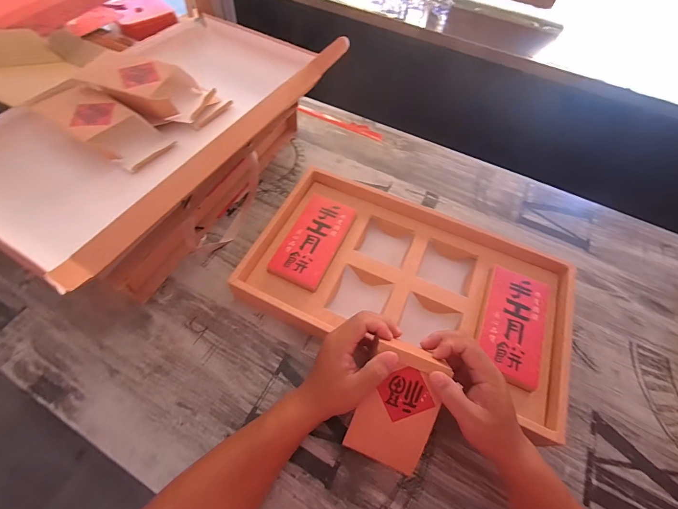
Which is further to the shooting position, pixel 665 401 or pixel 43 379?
pixel 665 401

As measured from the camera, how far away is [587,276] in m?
0.607

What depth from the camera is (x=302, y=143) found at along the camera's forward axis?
0.745m

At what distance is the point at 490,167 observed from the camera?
29.11 inches

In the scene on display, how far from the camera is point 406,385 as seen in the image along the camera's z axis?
0.371m

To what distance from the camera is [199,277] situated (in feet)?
1.800

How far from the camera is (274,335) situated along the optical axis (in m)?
0.507

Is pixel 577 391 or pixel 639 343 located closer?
pixel 577 391

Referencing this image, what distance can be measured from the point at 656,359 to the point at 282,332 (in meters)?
0.588

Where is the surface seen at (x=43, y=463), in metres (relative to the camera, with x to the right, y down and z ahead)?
(-0.960, 0.676, 1.046)

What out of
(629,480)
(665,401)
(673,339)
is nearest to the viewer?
(629,480)

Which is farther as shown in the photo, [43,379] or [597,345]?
[597,345]

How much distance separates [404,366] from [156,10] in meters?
2.127

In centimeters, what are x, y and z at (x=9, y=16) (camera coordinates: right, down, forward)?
(-84.8, -61.2, 79.7)

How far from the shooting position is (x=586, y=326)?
554 millimetres

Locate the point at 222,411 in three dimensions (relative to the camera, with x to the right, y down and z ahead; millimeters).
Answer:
(-160, 215, 448)

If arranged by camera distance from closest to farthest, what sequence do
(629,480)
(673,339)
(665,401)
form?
(629,480)
(665,401)
(673,339)

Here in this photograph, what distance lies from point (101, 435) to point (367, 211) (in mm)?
517

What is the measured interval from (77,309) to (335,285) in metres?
0.418

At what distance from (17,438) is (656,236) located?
5.863 ft

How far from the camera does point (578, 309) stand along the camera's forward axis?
22.39 inches

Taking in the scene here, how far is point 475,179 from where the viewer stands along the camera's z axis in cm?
72.1

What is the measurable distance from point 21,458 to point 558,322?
4.987 ft
